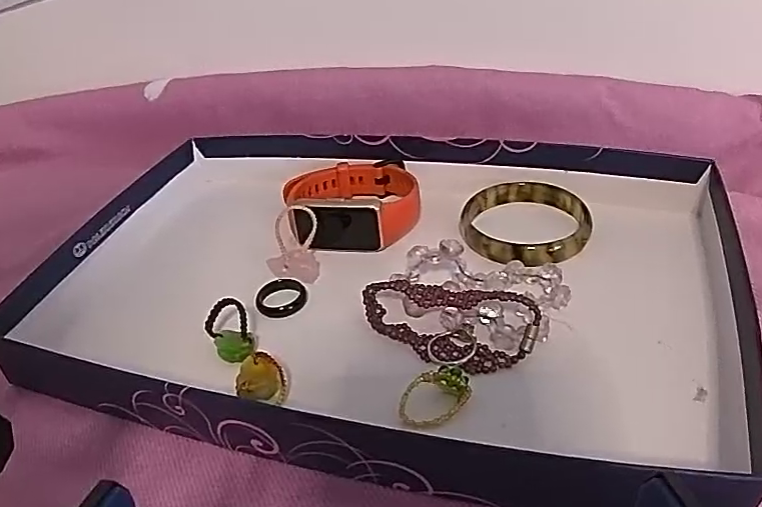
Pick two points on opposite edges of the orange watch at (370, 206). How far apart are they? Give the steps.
Physical span ≈ 5.9 cm
Opposite edges: (294, 208), (420, 206)
Span in pixels = √((420 − 294)² + (208 − 206)²) = 126 px
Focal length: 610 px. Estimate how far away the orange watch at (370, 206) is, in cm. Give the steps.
Depth = focal length × physical span ÷ span in pixels = 610 × 5.9 ÷ 126 = 28.6 cm
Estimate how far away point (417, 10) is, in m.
0.350
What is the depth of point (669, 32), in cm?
30.2
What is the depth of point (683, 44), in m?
0.303
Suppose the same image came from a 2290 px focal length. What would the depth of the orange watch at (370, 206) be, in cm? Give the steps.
Depth = focal length × physical span ÷ span in pixels = 2290 × 5.9 ÷ 126 = 107.2 cm
